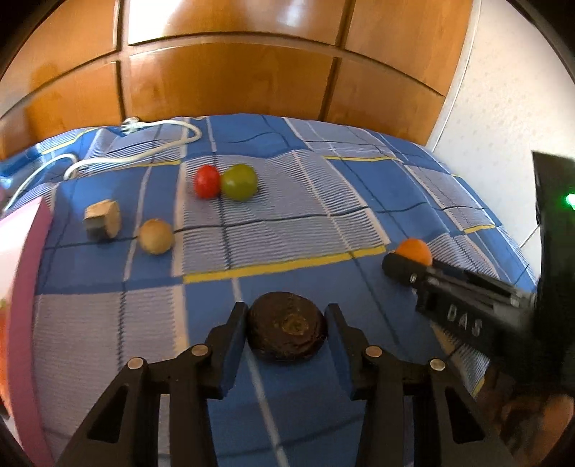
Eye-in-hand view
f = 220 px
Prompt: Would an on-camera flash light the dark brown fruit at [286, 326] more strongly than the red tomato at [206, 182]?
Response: Yes

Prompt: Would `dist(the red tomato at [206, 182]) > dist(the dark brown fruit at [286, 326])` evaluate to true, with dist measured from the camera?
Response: Yes

